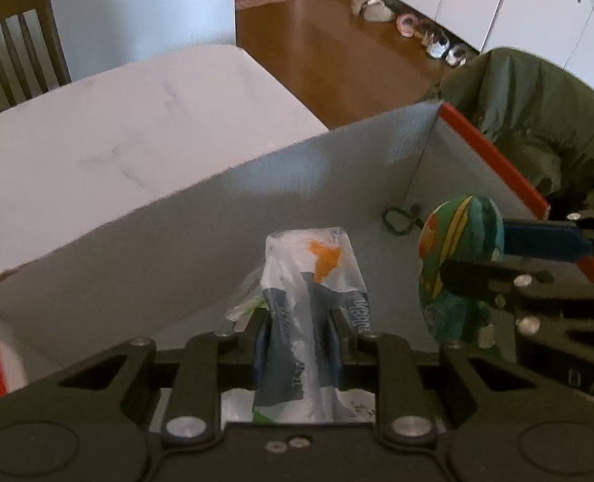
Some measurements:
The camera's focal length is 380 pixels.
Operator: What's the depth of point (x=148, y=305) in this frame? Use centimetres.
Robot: Approx. 20.5 cm.
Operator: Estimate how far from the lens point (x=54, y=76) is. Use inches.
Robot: Approx. 29.7 in.
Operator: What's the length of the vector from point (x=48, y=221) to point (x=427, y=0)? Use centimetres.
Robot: Approx. 199.3 cm.
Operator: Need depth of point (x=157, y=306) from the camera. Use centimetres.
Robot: Approx. 21.2 cm.
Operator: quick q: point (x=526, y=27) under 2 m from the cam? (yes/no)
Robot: Yes.
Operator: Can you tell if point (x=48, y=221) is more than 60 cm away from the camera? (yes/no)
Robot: No.
